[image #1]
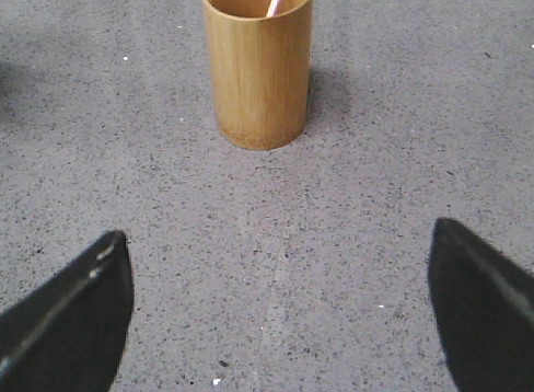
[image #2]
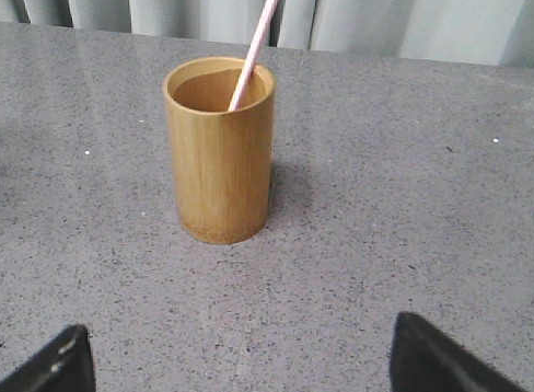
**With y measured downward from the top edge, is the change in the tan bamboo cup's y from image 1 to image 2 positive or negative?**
positive

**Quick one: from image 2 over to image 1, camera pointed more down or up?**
down

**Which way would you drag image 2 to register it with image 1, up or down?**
up

